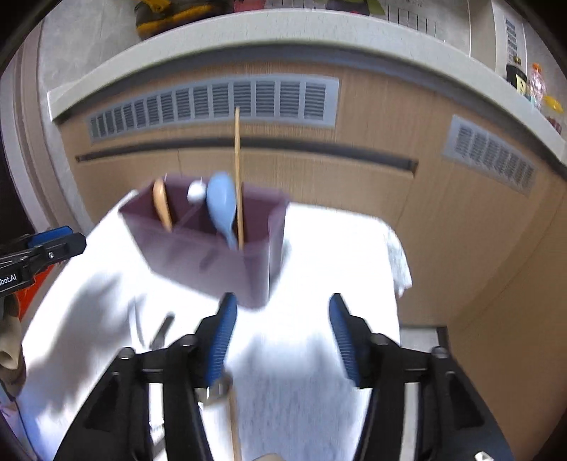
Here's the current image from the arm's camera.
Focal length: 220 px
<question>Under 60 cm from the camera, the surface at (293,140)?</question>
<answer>Yes.</answer>
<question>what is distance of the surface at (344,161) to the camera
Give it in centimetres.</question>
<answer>That's 33.3 cm.</answer>
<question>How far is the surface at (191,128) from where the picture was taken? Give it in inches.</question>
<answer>Roughly 13.1 in.</answer>
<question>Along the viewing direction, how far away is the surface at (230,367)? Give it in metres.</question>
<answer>Somewhere near 0.186 m.</answer>
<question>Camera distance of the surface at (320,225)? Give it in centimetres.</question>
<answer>It's 35.3 cm away.</answer>
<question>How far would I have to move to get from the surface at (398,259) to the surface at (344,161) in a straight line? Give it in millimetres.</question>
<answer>Estimated: 212 mm.</answer>
